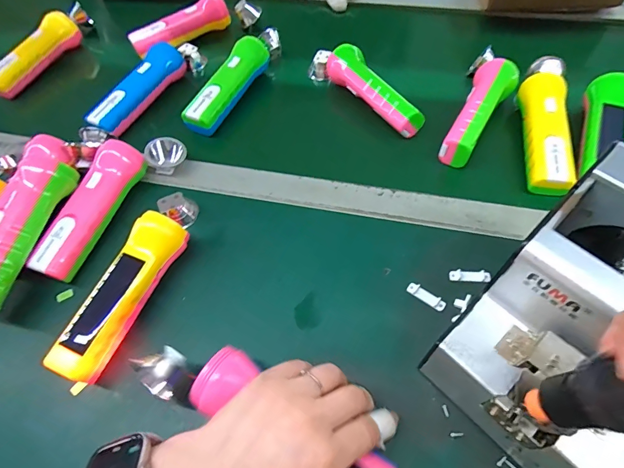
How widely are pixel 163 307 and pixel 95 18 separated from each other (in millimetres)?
705

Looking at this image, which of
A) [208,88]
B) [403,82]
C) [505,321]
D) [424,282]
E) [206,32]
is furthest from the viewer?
[403,82]

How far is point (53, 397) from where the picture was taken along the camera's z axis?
32.8 centimetres

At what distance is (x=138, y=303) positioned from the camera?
34.9 centimetres

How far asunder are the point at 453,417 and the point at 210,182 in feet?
1.117

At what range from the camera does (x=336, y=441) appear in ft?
0.754

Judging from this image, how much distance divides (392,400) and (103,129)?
436mm

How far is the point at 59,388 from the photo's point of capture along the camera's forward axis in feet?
1.085

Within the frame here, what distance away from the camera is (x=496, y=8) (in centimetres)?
55.4

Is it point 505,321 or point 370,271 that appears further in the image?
point 370,271

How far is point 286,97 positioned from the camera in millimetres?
715

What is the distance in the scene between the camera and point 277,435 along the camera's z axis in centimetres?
22.4

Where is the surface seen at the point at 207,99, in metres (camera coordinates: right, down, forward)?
(-0.130, -0.168, 0.471)

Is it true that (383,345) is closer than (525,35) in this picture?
Yes

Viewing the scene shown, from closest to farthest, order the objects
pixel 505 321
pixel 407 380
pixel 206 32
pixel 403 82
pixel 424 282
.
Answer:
pixel 505 321 < pixel 407 380 < pixel 424 282 < pixel 206 32 < pixel 403 82

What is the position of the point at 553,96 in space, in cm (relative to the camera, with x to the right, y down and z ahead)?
(27.6, -15.6, 42.4)

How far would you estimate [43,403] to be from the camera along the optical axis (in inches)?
12.89

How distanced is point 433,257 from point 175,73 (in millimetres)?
420

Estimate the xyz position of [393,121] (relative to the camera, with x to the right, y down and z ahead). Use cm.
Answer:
(9.8, -13.4, 44.8)

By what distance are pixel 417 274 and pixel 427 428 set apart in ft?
0.445

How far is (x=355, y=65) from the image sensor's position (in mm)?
467

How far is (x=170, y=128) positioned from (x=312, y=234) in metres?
0.287

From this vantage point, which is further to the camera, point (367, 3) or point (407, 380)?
point (367, 3)
